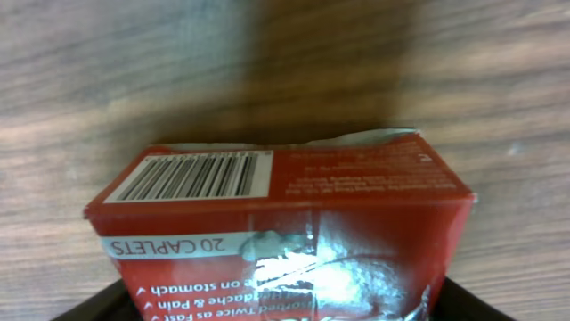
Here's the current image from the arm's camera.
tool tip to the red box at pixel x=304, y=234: 43 mm.
